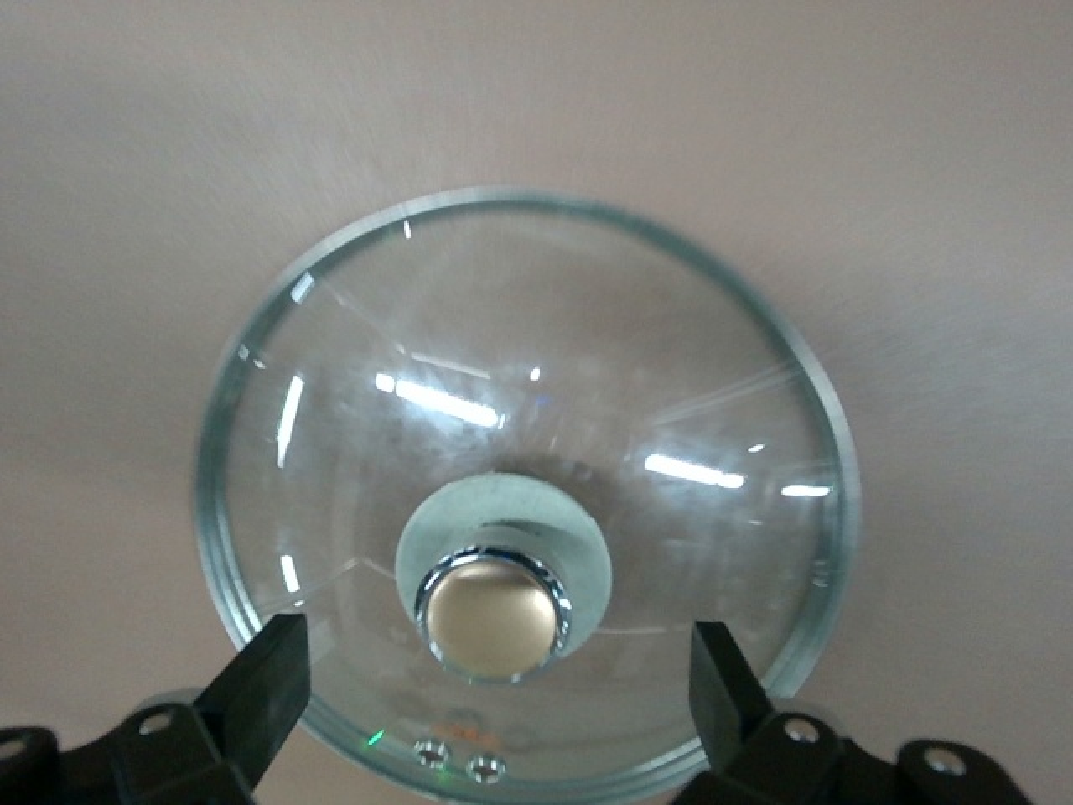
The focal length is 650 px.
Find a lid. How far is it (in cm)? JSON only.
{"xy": [515, 440], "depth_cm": 24.0}
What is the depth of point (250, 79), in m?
0.217
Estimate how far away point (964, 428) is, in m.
0.229
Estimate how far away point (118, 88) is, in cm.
22.1
